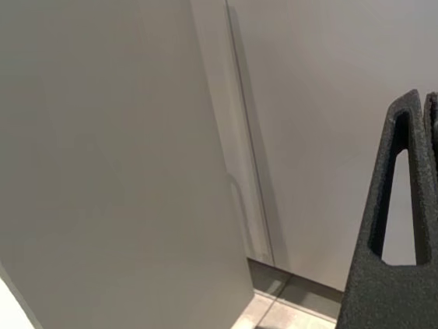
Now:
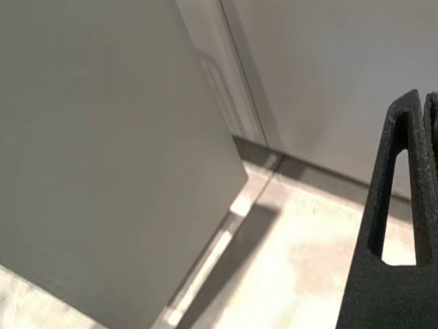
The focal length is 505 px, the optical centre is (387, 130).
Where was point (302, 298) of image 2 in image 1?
out of view
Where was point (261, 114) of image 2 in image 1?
[272, 234]
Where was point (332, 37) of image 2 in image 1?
[340, 155]
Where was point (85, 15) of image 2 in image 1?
[151, 124]
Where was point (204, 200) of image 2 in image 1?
[213, 310]
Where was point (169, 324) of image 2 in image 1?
out of view
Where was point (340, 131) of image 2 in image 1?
[343, 245]
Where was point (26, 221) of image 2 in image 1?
[72, 291]
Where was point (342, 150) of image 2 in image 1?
[344, 266]
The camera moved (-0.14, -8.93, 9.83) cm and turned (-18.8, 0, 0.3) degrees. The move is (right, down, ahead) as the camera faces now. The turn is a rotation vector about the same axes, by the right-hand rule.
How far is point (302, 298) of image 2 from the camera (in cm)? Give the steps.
In image 1: out of view, so can't triangulate
Estimated depth ≈ 84.1 cm
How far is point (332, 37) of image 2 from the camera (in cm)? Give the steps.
In image 1: (340, 155)
Lens distortion: small
With the camera's turn undone = (340, 155) rotated by (18.8, 0, -0.3) degrees = (338, -14)
Shift in y = -14 - 37 = -51 px
Pixels from centre = -14 - 130 = -144 px
Depth = (focal length · move down - pixels from centre · move ahead) / shift = (505 · (-8.93) - (-144) · 9.83) / (-51) = (-4509.65 - (-1415.52)) / (-51) = -3094.13 / (-51) = 60.7 cm
